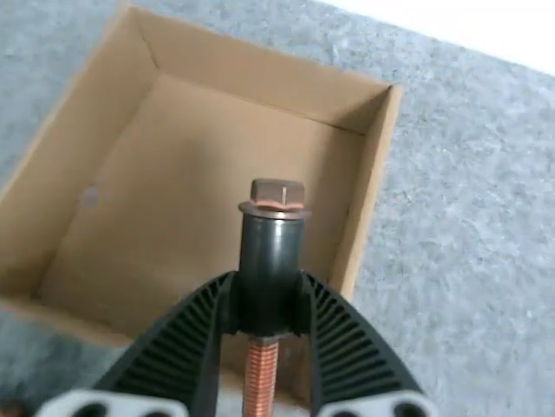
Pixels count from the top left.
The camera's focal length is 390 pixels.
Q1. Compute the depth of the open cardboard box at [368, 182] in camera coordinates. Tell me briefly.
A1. The depth of the open cardboard box at [368, 182] is 17.8 centimetres.

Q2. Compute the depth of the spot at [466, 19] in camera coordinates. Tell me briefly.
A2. The depth of the spot at [466, 19] is 25.4 centimetres.

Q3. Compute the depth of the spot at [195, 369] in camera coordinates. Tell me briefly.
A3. The depth of the spot at [195, 369] is 8.4 centimetres.

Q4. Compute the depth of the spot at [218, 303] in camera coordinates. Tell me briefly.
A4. The depth of the spot at [218, 303] is 10.7 centimetres.

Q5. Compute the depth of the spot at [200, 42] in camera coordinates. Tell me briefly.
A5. The depth of the spot at [200, 42] is 21.1 centimetres.

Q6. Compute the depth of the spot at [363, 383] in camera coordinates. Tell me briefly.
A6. The depth of the spot at [363, 383] is 8.2 centimetres.

